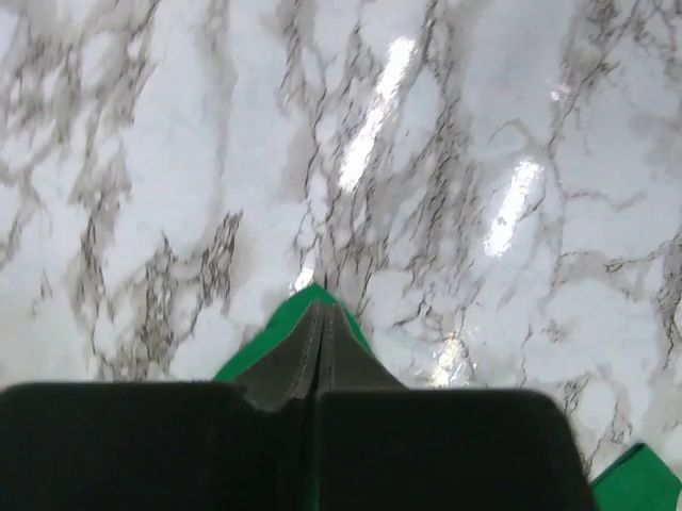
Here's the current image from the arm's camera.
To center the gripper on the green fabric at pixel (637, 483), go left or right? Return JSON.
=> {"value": "right"}
